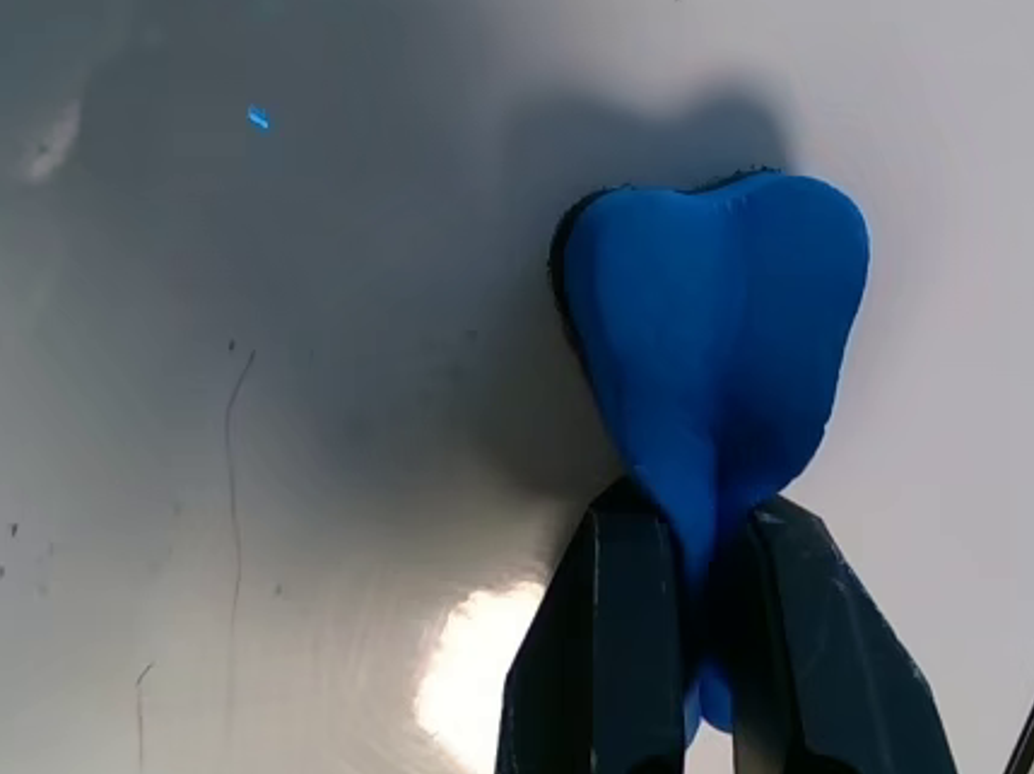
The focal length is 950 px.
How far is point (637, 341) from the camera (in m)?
0.109
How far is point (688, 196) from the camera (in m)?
0.108
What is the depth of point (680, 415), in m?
0.113
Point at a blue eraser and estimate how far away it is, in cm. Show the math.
Position in the image: (719, 336)
Opposite edges: (598, 411), (856, 310)
Apparent size = sqrt((856 - 598)^2 + (411 - 310)^2) = 277 px
Actual size ≈ 3.3 cm
Distance from the camera = focal length * actual size / apparent size = 950 * 3.3 / 277 = 11.3 cm
